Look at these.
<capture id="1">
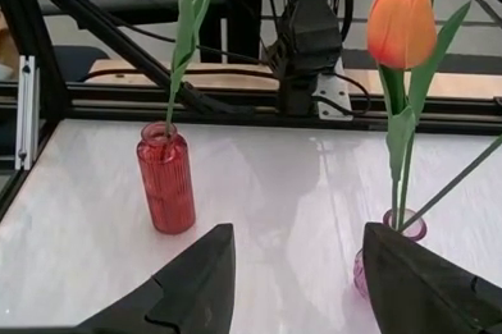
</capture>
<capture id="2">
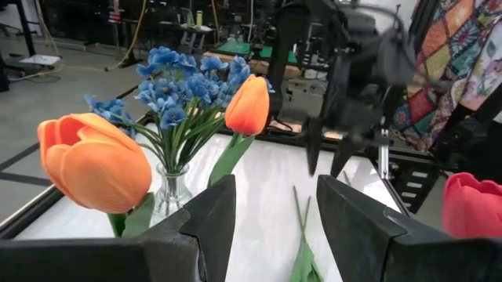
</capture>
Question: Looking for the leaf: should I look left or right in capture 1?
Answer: Right.

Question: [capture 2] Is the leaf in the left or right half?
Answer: Left.

